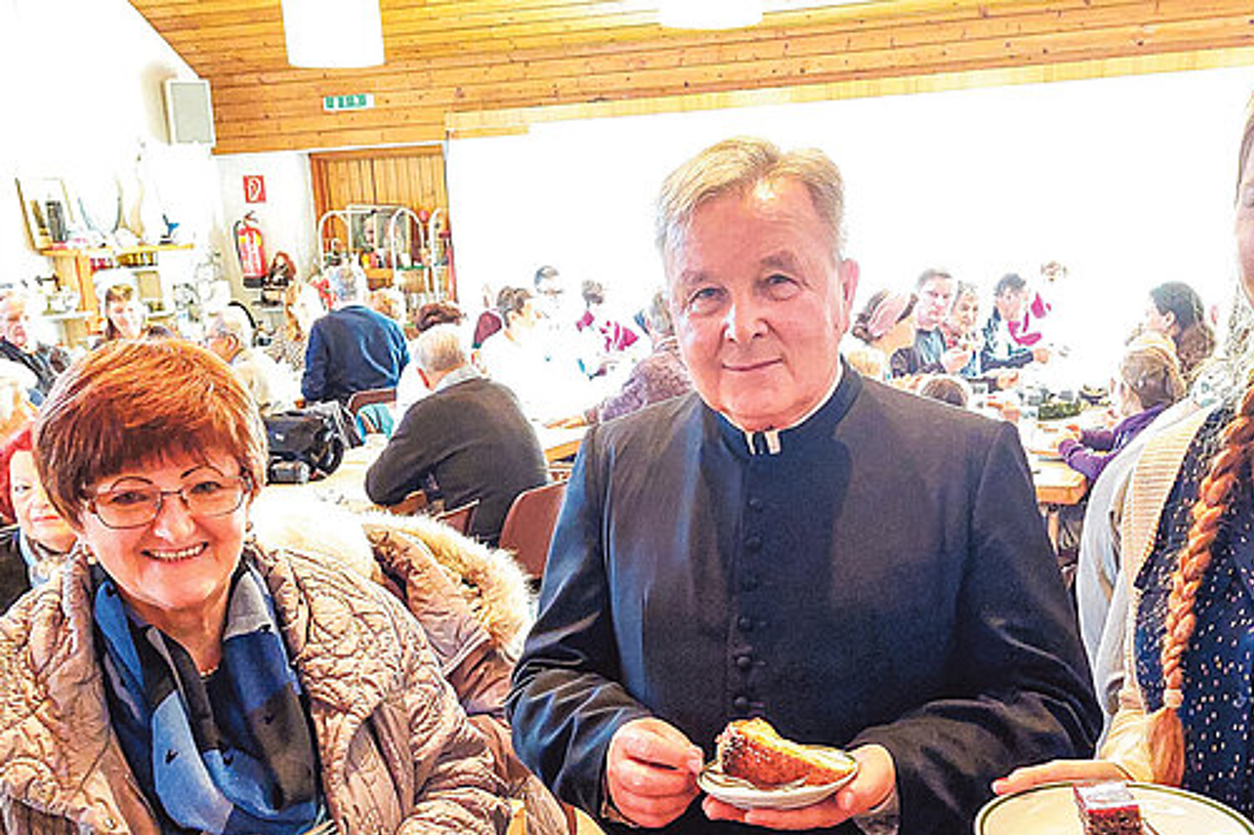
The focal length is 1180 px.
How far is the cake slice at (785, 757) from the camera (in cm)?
114.4
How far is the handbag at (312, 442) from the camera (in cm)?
466.0
